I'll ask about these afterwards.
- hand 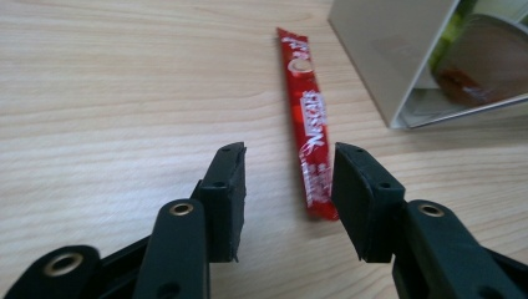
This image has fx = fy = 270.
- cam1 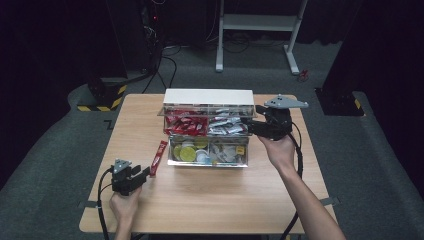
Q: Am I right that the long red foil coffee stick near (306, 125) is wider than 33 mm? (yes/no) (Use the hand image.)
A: no
